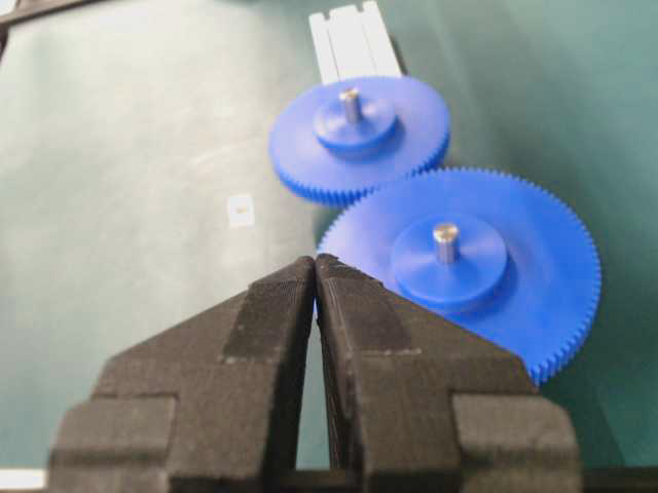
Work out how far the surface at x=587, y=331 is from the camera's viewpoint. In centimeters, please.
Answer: Its depth is about 32.5 cm.
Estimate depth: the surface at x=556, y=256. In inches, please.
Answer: That's 13.7 in.
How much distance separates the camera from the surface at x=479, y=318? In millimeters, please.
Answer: 334 mm.
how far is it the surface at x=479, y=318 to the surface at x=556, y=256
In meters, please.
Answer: roughly 0.056 m
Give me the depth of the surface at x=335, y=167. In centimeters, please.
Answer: Close to 42.5 cm.
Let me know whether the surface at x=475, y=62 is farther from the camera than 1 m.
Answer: no
